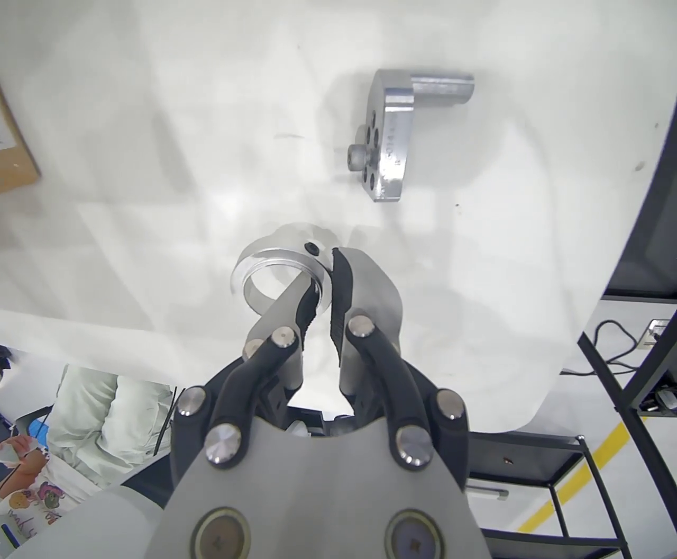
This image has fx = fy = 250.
From the look of it, the stub shaft at (393, 143) is 8.2 centimeters from the camera.
From the look of it, point (533, 153) is 9.3 centimeters from the camera.
From the look of it, point (317, 54) is 9.3 centimeters from the camera.
From the look of it, point (213, 83) is 10.7 centimeters from the camera.
From the look of it, point (127, 89) is 11.7 centimeters from the camera.
From the look of it, point (455, 280) is 13.0 centimeters from the camera.
